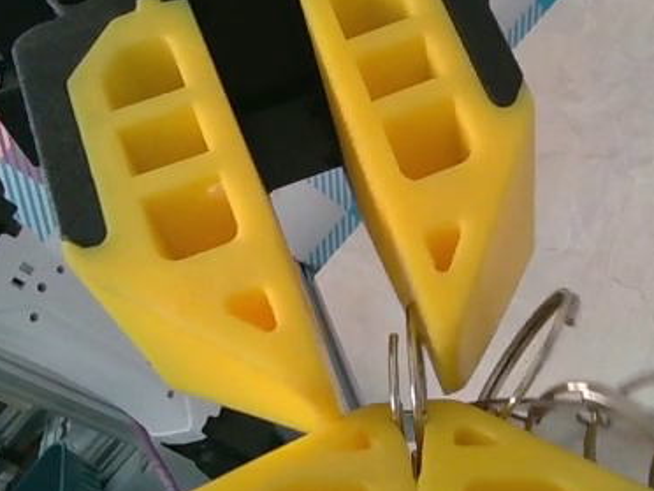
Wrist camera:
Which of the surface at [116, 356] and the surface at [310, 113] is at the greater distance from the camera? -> the surface at [116, 356]
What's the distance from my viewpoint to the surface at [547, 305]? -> 506 mm
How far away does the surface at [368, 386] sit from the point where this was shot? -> 642 mm
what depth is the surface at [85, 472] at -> 936 mm
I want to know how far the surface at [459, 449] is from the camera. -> 77 mm
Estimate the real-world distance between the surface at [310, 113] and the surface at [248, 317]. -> 71 mm
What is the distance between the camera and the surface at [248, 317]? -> 90 mm
